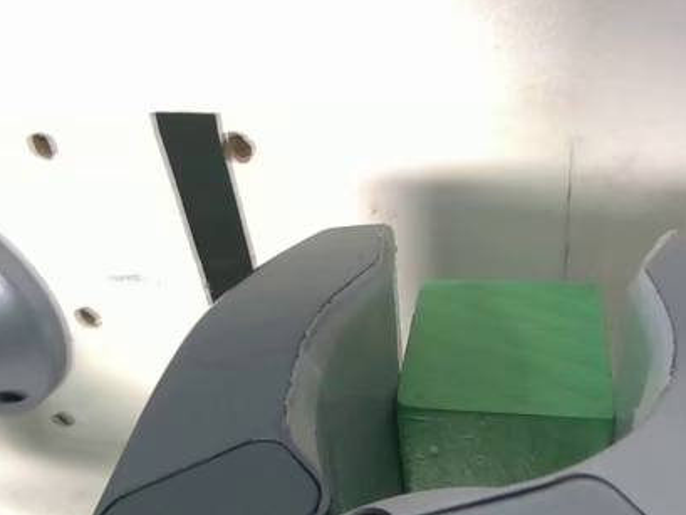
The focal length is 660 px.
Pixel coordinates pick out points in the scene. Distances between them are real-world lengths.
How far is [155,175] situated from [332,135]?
0.190 ft

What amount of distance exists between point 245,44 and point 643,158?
99 mm

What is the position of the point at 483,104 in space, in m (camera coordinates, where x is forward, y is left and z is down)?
(0.154, -0.033, -0.036)

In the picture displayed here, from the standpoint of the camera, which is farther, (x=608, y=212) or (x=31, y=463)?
(x=31, y=463)

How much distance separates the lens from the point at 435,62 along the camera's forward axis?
0.501 ft

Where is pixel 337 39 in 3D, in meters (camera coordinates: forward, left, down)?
(0.157, 0.001, -0.051)

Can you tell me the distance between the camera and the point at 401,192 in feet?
0.570

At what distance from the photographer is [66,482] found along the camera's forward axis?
31.4 centimetres

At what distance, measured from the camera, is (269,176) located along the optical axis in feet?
0.603

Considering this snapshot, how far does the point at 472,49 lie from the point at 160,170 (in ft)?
0.315

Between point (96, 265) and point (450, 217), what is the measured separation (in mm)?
122

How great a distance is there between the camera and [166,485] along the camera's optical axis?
7.1cm

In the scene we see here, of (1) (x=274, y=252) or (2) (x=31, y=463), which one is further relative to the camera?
(2) (x=31, y=463)

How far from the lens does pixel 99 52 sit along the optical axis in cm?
17.9

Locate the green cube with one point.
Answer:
(507, 376)

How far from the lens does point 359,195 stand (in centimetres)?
17.8

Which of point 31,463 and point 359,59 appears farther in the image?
point 31,463

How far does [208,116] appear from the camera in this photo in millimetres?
179
